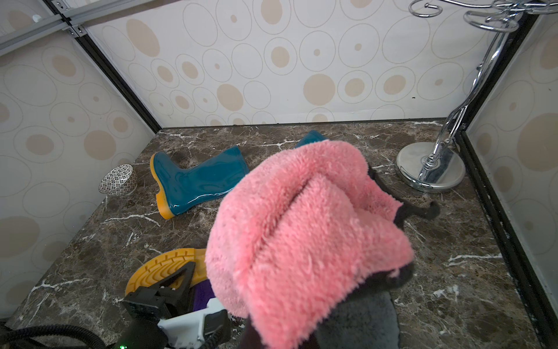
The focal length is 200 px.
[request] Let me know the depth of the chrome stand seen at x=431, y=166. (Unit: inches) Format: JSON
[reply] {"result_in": 18.8}
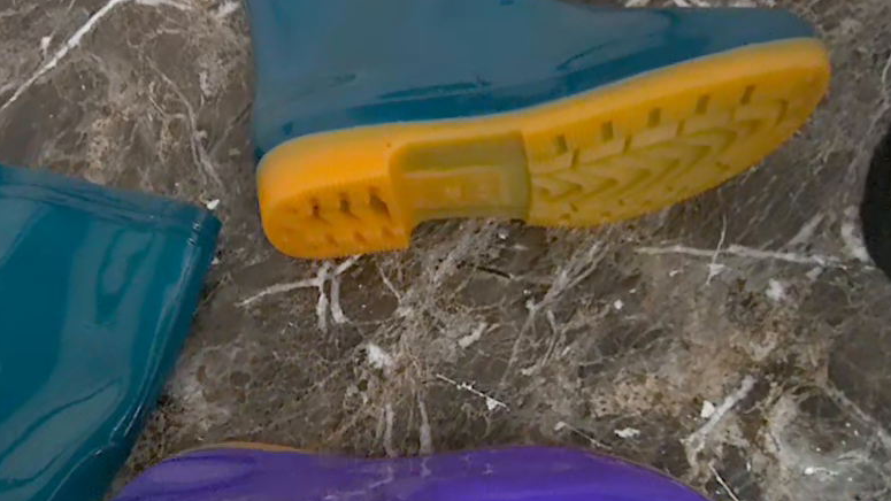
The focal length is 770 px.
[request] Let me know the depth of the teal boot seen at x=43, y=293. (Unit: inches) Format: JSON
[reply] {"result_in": 15.0}
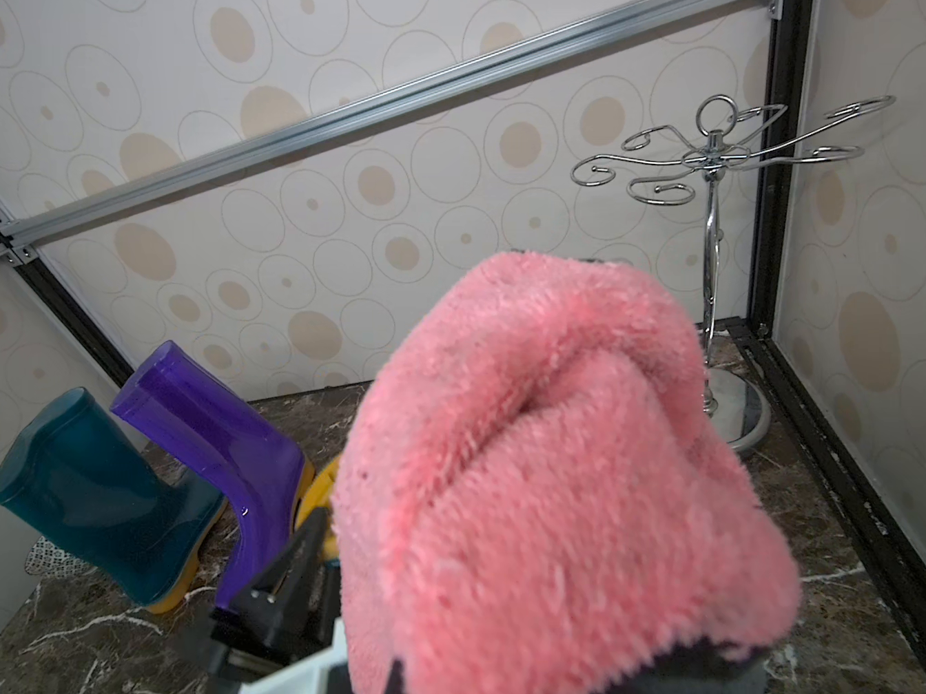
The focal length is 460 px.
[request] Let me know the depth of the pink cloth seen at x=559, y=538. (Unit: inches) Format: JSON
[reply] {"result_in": 2.5}
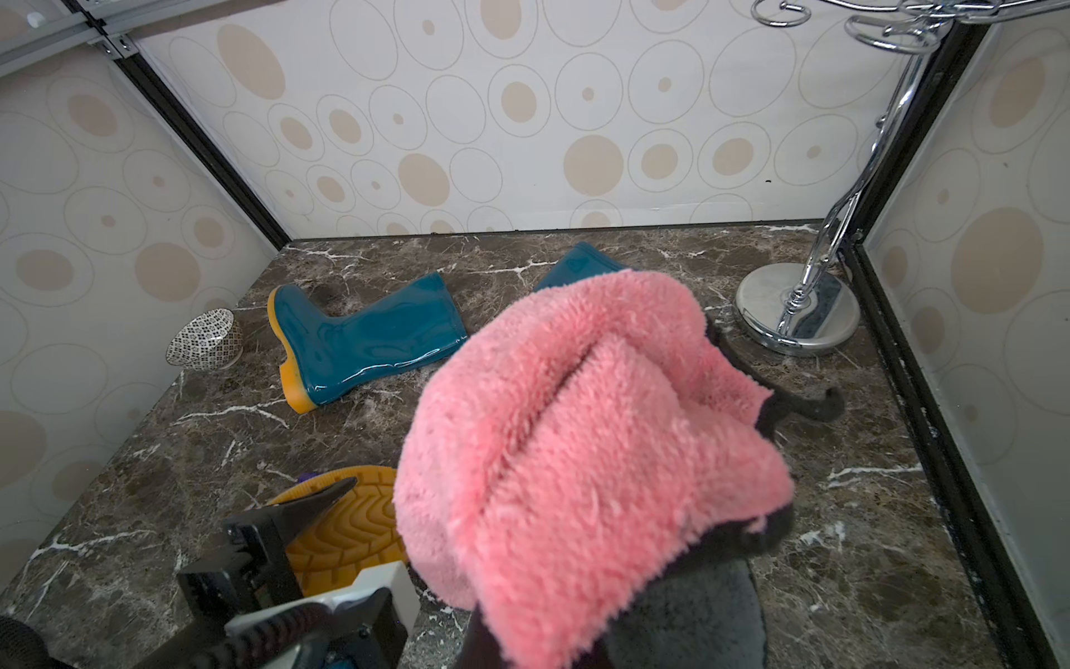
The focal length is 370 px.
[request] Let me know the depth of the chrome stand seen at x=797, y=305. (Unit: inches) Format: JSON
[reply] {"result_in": 19.5}
